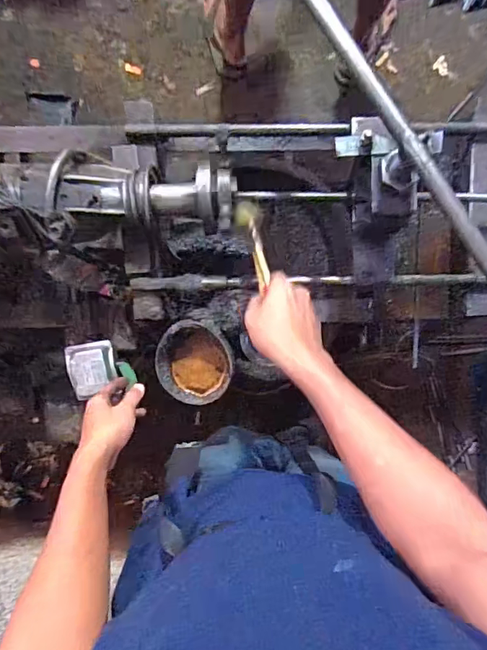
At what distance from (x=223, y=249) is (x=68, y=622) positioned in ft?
1.92

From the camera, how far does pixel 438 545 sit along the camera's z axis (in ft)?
1.10

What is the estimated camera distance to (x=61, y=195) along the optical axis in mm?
608

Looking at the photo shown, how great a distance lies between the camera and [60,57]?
1409mm

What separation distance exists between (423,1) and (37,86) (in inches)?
42.21

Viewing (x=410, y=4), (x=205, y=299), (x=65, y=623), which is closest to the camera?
(x=65, y=623)

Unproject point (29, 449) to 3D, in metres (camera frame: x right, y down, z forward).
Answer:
(-0.627, 0.378, 1.343)

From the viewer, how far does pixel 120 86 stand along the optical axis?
1395 mm

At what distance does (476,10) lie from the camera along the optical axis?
1.42m

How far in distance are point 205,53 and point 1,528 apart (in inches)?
56.44

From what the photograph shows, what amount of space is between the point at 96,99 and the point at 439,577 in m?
1.44

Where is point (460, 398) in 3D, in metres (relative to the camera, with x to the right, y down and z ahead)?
(0.656, 0.228, 1.322)

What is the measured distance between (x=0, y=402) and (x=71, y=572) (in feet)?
3.56

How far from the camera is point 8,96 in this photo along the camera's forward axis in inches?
55.07

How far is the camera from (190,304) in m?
0.69

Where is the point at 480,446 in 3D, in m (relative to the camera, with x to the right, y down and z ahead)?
(0.708, 0.367, 1.280)

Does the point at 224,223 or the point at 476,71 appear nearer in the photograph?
the point at 224,223

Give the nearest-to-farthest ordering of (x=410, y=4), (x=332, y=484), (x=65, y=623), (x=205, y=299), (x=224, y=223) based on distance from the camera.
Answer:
(x=65, y=623) → (x=332, y=484) → (x=224, y=223) → (x=205, y=299) → (x=410, y=4)

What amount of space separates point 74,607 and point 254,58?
145.1cm

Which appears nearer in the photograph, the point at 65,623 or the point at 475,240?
the point at 65,623

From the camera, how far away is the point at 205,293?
68.1 centimetres

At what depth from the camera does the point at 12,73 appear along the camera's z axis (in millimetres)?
1393

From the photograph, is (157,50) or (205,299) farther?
(157,50)
